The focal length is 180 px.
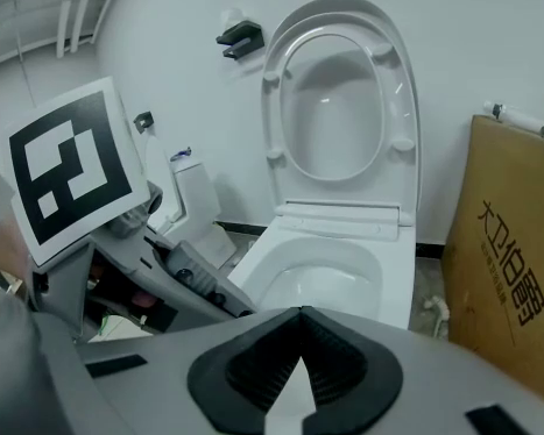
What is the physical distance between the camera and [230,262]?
3.706 ft

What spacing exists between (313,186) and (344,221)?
117 mm

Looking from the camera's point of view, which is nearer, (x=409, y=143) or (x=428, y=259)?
(x=409, y=143)

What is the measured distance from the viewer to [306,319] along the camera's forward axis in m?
0.088

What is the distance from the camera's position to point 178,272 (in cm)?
11.7

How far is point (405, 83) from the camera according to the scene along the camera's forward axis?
0.729 ft

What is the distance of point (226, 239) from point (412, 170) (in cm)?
108.8

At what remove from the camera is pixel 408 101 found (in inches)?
9.21

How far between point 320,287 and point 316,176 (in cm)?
31.1

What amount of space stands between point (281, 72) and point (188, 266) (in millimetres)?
439

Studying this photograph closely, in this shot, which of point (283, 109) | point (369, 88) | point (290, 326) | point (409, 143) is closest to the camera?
point (290, 326)

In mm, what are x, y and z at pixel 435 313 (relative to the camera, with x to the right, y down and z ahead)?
(617, 379, 449)

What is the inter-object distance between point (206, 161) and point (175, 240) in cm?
56.8

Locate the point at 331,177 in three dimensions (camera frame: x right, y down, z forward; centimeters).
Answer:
(15.0, -10.5, 42.7)

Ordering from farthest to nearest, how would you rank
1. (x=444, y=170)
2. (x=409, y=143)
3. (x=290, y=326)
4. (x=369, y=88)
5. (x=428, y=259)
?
(x=428, y=259), (x=444, y=170), (x=369, y=88), (x=409, y=143), (x=290, y=326)

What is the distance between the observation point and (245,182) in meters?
1.057

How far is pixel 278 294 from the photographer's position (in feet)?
1.479

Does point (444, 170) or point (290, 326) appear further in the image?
point (444, 170)

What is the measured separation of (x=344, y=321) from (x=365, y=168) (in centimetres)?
33.6

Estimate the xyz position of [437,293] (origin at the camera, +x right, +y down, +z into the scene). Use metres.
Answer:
(0.675, 0.323, 0.499)

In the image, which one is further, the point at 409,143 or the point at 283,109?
the point at 283,109

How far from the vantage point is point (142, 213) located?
114mm

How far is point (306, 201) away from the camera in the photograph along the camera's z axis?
46.8cm
